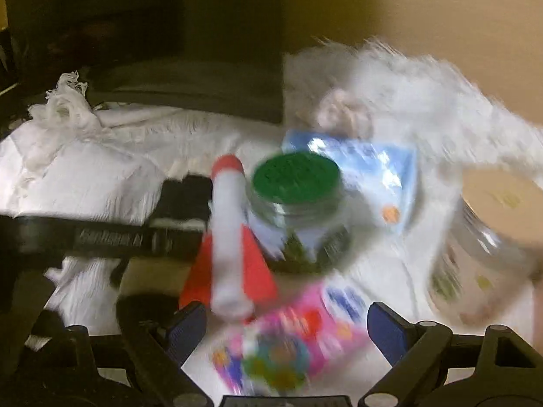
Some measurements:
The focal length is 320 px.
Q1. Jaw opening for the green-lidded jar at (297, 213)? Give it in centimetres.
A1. About 7.1 cm

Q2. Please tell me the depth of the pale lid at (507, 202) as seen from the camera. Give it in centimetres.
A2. About 16.3 cm

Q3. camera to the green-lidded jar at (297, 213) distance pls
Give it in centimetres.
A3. About 21.2 cm

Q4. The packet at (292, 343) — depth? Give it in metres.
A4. About 0.188 m

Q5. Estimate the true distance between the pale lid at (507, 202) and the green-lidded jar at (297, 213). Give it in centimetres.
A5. About 13.6 cm

